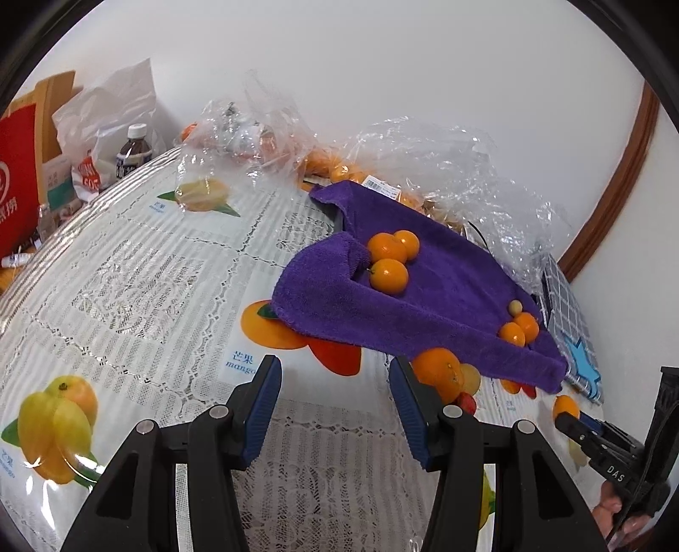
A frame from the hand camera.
Which has the larger depth value, the point at (136,415) or the point at (398,331)? Tell me briefly. -> It would be the point at (398,331).
Does the point at (338,196) sit beyond the 50 cm mark from the camera? Write 1 for yes and 0 for no. -> 0
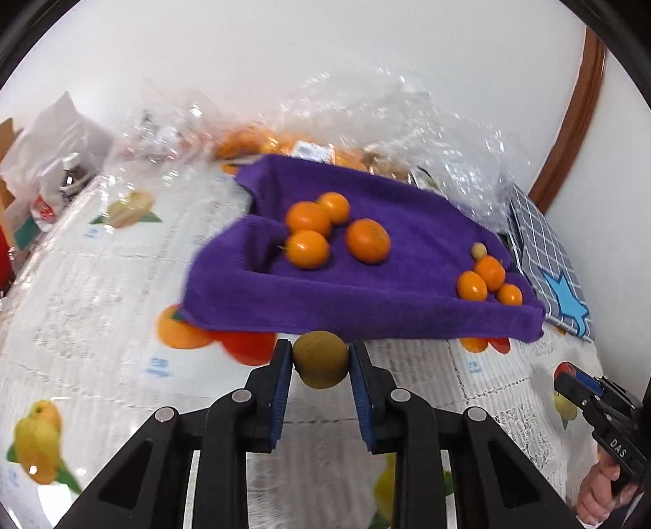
Which has the larger depth value, the point at (108,207) or the point at (314,421)? Tell me briefly. -> It would be the point at (108,207).
Does the point at (527,274) sit beyond the 20 cm mark from the camera? Write 1 for yes and 0 for no. -> 1
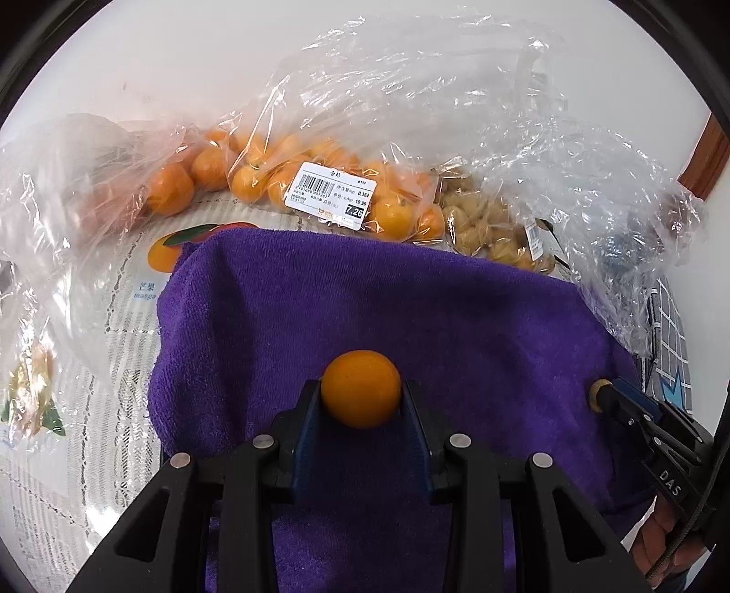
Which has the larger depth value, the point at (278,313) or the point at (555,270)? Tell me briefly. -> It would be the point at (555,270).
Does the point at (548,448) sit beyond the 6 cm mark from the camera? Write 1 for yes and 0 for no. -> 1
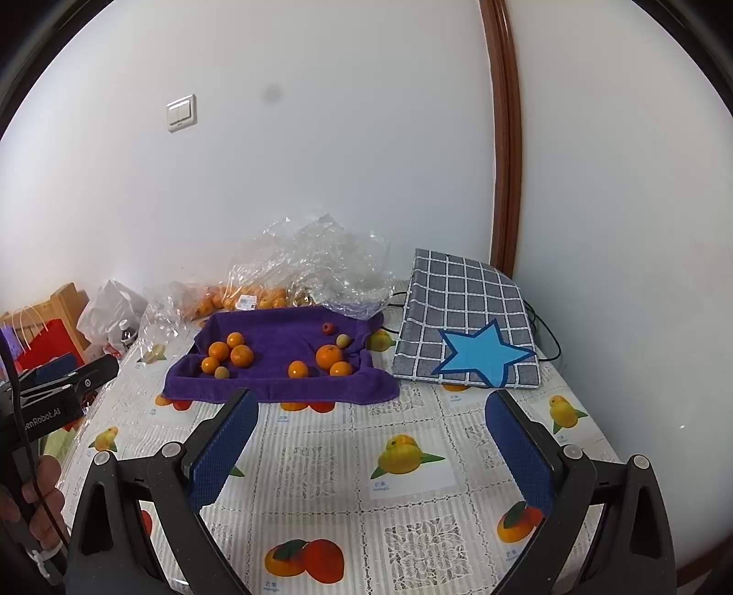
Which has the larger depth value, the point at (211,265) or the point at (427,330)? Tell me briefly. -> It would be the point at (211,265).
Does the point at (278,468) sit beyond the 19 cm mark from the camera? Write 1 for yes and 0 for no. -> 1
